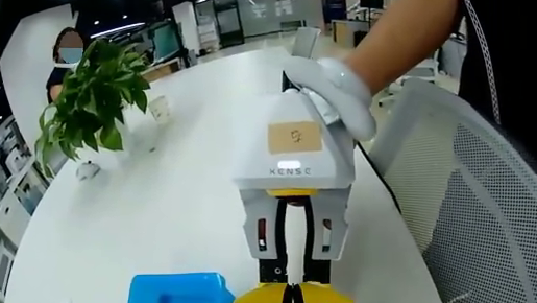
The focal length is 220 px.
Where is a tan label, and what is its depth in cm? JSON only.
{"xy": [292, 136], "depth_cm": 10.2}
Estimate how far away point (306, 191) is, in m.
0.110
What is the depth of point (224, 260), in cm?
26.2
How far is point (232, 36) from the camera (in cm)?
515.4
